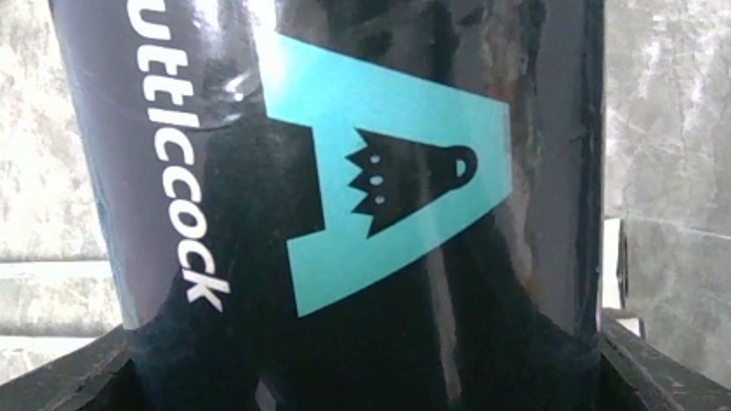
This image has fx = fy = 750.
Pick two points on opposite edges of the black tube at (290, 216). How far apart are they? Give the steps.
True size ~ 5.7 cm
Edges: (103, 216), (599, 216)
Size in pixels = 599 - 103 = 496 px
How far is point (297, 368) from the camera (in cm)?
7.9
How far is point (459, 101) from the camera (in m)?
0.071
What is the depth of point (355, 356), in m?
0.078
